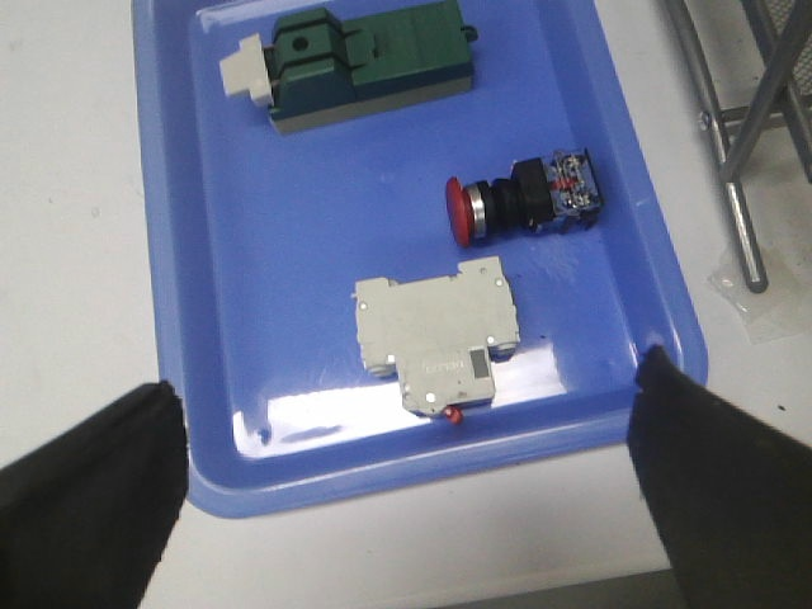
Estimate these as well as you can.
[request] Estimate, in the real 3D scene, the distance from the white-grey breaker-style block at (438, 333) to the flat blue plastic tray at (203, 317). Round it. Reply in plain English.
[reply] distance from the white-grey breaker-style block to the flat blue plastic tray is roughly 13 cm
[request] width of the white-grey breaker-style block? Round it. Reply in plain English.
[reply] The true width of the white-grey breaker-style block is 8 cm.
